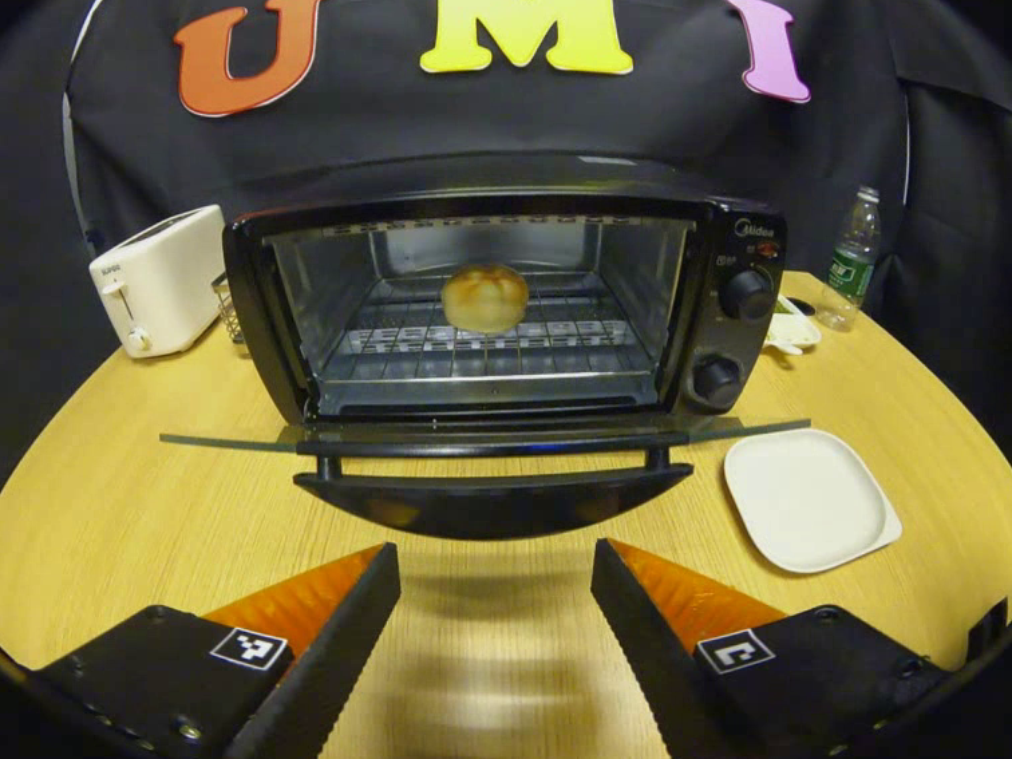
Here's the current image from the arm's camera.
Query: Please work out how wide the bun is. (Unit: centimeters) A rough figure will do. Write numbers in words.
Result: Six centimetres
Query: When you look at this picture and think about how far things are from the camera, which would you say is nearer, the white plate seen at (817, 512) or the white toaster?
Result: The white plate
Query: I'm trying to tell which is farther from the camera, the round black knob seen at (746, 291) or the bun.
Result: The bun
